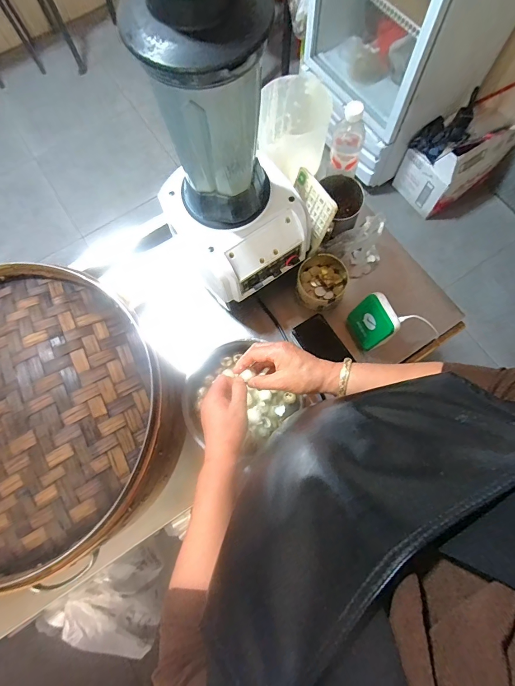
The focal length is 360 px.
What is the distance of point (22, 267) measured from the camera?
0.64 meters

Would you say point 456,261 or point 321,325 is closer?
point 321,325

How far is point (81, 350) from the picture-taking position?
22.69 inches

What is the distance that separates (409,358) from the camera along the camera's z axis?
0.78 metres

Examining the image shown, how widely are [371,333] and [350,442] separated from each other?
42.6 centimetres

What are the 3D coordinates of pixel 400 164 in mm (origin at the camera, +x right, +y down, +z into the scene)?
(735, -920, 1842)

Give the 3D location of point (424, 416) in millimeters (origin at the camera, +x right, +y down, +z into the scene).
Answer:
(141, 62, 301)

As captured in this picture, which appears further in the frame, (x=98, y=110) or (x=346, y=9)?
(x=98, y=110)

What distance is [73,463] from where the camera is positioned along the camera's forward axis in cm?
52.8

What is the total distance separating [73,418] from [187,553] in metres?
0.27

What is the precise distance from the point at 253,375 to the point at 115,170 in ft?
6.16

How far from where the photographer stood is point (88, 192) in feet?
6.30

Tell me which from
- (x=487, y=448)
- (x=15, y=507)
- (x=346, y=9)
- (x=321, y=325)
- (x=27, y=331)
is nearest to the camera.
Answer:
(x=487, y=448)

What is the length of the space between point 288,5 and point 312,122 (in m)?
1.52

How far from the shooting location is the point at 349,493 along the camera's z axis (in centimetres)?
27.1

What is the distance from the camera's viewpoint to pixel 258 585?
0.858 feet

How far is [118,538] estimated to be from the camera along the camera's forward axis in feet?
2.50

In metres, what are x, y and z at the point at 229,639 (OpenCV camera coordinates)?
(-0.019, 0.204, 0.245)

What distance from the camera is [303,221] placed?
0.66 m

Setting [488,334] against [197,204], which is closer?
[197,204]

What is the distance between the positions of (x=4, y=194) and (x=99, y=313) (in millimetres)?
2000

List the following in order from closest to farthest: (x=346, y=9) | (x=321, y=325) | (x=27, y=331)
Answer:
(x=27, y=331)
(x=321, y=325)
(x=346, y=9)

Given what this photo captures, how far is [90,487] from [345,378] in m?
0.40
